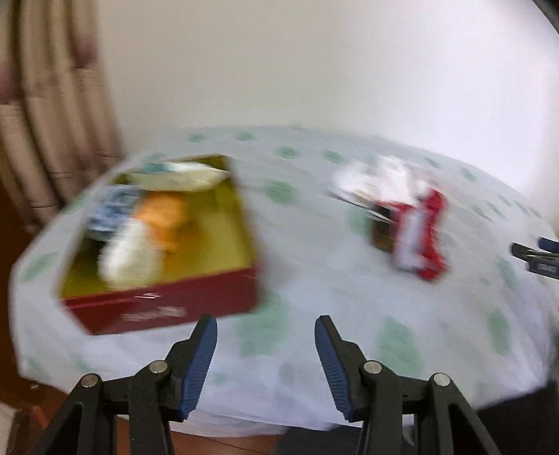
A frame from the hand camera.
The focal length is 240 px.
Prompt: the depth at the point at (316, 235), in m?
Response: Close to 0.277 metres.

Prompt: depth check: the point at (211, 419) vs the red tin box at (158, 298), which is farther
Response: The point at (211, 419) is more distant.

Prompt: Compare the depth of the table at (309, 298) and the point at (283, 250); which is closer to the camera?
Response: The table at (309, 298) sits closer.

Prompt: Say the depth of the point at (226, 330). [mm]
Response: Maybe 176 millimetres.

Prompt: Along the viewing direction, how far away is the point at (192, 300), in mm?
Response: 161 millimetres from the camera.

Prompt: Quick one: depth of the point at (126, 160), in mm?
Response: 461 millimetres.

